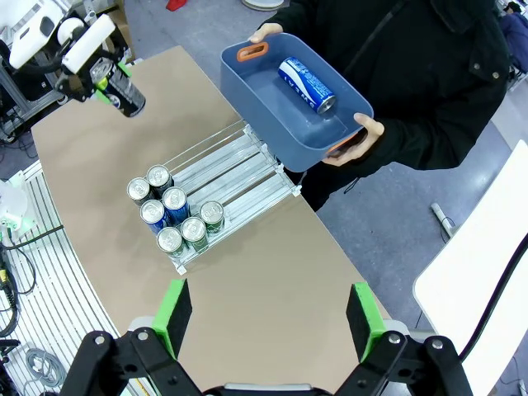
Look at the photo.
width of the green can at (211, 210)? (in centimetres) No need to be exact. Best guess: 5cm.
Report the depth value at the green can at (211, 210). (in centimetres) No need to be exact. Roughly 61cm from the viewpoint.
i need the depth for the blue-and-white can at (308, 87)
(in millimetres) About 576mm.
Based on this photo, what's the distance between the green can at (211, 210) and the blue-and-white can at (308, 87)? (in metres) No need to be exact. Close to 0.33m.
